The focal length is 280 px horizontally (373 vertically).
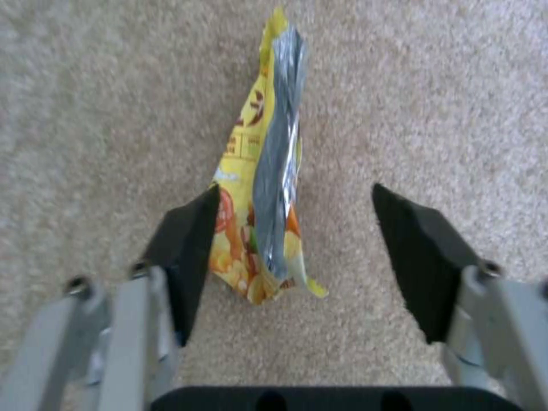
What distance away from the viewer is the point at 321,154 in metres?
0.159

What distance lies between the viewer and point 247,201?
13.5 centimetres

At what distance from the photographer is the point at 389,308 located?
0.159 m

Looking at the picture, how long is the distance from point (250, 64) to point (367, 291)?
11.6 cm

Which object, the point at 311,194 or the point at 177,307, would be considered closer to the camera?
the point at 177,307

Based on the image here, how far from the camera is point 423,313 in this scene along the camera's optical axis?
0.091 m

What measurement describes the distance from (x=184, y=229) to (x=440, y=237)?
8.2 cm

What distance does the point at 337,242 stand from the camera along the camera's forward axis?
15.8 cm

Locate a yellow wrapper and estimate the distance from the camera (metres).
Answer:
(266, 188), 0.122 metres

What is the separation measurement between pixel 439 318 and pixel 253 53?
12.8cm

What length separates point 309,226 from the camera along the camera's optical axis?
156 millimetres

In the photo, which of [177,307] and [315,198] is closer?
[177,307]

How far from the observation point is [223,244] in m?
0.132

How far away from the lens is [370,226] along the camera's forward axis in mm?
162

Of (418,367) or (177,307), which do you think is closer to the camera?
(177,307)

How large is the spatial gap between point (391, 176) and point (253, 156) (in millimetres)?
86

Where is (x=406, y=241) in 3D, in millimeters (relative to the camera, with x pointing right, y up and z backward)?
(47, -10, -99)

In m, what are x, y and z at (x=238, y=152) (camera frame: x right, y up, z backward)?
(-0.018, 0.019, -0.138)
